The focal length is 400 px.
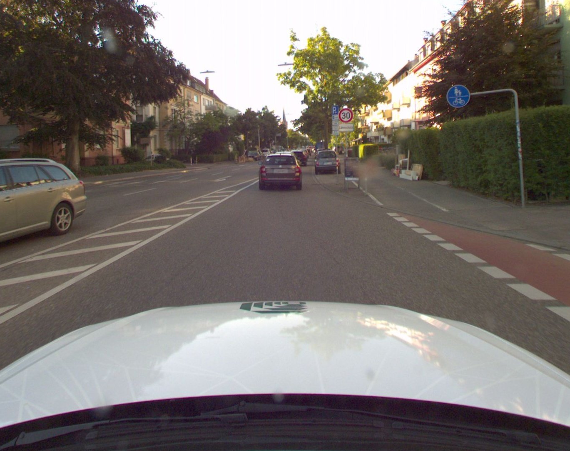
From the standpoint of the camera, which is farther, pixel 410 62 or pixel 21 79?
pixel 410 62

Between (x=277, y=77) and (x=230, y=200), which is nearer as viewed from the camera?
(x=230, y=200)

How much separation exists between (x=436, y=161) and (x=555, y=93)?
8.32m

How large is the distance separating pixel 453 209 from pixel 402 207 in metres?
1.29

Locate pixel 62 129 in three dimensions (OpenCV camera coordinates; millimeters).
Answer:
(-16285, -6774, 28004)

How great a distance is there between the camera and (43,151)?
97.5ft

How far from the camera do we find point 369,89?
26276mm

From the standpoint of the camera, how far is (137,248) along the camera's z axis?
21.7 ft

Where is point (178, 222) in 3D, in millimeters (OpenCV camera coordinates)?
(-2355, -71, 8910)

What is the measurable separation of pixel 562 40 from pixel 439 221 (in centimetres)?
1678

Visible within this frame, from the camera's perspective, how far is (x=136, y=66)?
24031 mm

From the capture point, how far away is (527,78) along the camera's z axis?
62.2 ft

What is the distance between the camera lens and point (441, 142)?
17.4 m

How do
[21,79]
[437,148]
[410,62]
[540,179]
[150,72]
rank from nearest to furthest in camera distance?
[540,179] < [437,148] < [21,79] < [150,72] < [410,62]

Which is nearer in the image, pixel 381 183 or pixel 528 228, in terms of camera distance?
pixel 528 228

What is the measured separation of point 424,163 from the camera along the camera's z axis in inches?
731

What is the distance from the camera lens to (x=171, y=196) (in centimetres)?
1446

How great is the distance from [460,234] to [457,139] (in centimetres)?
740

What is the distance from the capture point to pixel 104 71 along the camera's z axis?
24.7m

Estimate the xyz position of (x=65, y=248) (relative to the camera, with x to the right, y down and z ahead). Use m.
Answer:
(-3.61, 0.36, 6.64)

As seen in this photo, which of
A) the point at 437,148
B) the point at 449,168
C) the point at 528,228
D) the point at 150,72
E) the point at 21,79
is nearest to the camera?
the point at 528,228

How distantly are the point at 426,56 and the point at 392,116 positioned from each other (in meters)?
41.9

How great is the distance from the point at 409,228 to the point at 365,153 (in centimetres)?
2944
